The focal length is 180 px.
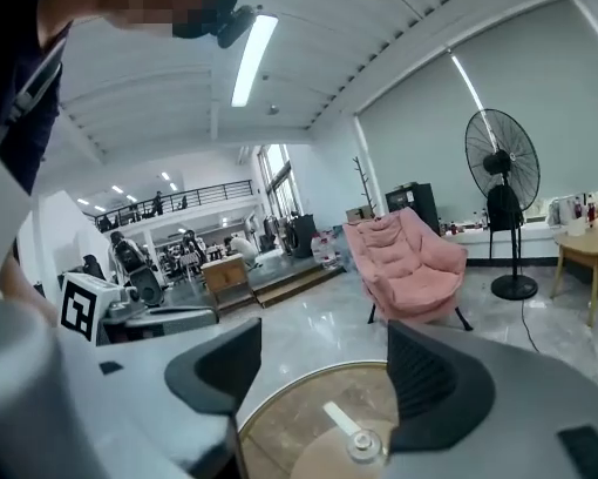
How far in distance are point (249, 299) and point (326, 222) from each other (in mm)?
2387

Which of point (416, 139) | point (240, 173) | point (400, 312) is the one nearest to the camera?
point (400, 312)

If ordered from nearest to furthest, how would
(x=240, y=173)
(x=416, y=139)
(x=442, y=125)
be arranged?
(x=442, y=125)
(x=416, y=139)
(x=240, y=173)

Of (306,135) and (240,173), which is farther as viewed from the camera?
(240,173)

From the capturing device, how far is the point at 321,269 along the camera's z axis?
313.1cm

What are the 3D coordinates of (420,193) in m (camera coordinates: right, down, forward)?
(1.227, -0.470, 1.511)

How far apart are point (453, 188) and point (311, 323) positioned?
7.539 ft

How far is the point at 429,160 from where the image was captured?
5.913 ft

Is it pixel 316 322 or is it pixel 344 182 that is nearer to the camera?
pixel 316 322

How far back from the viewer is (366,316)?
1.495 meters

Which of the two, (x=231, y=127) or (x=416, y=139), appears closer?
(x=416, y=139)

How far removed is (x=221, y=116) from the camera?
238.7 cm

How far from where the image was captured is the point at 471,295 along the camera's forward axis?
1.075 metres

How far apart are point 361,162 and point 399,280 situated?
224.5 cm

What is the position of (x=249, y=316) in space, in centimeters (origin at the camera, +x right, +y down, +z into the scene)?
(-67.9, 102.6, 227.2)

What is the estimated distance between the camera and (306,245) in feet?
12.586

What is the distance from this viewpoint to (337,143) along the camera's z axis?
297.4 centimetres

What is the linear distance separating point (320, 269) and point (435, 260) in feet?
7.470

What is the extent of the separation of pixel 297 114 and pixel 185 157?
5.282 m

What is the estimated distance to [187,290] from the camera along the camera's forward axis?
350.0 centimetres

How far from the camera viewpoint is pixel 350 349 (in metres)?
1.154

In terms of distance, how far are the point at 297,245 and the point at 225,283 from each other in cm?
185.6

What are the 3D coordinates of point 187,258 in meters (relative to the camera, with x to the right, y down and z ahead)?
(-2.942, 0.520, 4.328)
